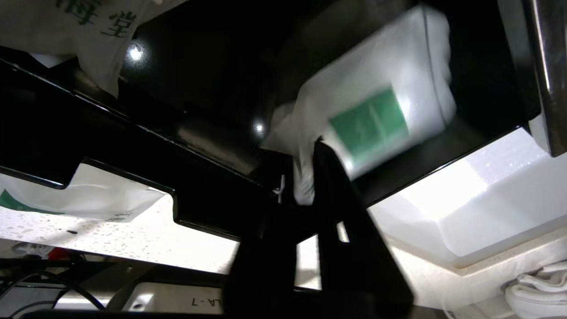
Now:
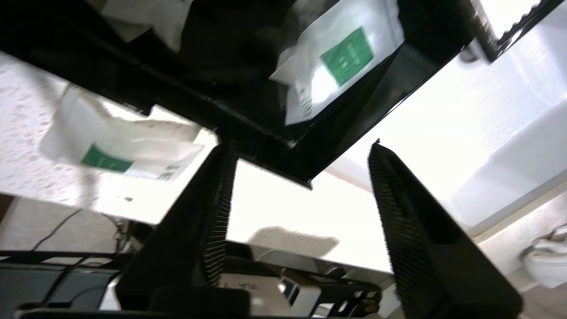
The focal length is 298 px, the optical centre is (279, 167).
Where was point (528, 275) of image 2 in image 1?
[506, 304]
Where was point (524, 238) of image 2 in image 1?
[509, 272]
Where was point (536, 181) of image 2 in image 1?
[534, 220]
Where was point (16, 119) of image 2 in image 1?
out of view
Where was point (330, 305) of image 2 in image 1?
out of view
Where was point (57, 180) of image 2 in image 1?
out of view
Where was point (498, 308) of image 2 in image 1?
on the gripper
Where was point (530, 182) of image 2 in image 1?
[528, 220]
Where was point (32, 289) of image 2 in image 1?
out of view
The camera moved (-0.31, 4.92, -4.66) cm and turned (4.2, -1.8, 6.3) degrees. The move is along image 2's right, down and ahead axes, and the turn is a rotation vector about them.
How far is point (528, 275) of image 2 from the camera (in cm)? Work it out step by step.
Match in image 1: (506, 304)
Lens distortion: small
With the camera's turn undone = (506, 304) rotated by (-4.2, 1.8, -6.3) degrees = (545, 307)
Shift in y = 307 - 275 = 32 px
Pixels from centre = 307 - 167 = 140 px
Depth = (focal length × move down - pixels from centre × move ahead) / shift = (298 × 4.92 - 140 × (-4.66)) / 32 = (1466.16 - (-652.4)) / 32 = 2118.56 / 32 = 66.2 cm
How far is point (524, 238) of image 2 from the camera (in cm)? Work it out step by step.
Match in image 1: (509, 272)
Lens distortion: small
With the camera's turn undone = (509, 272) rotated by (-4.2, 1.8, -6.3) degrees = (543, 272)
Shift in y = 272 - 238 = 34 px
Pixels from centre = 272 - 167 = 105 px
Depth = (focal length × move down - pixels from centre × move ahead) / shift = (298 × 4.92 - 105 × (-4.66)) / 34 = (1466.16 - (-489.3)) / 34 = 1955.46 / 34 = 57.5 cm
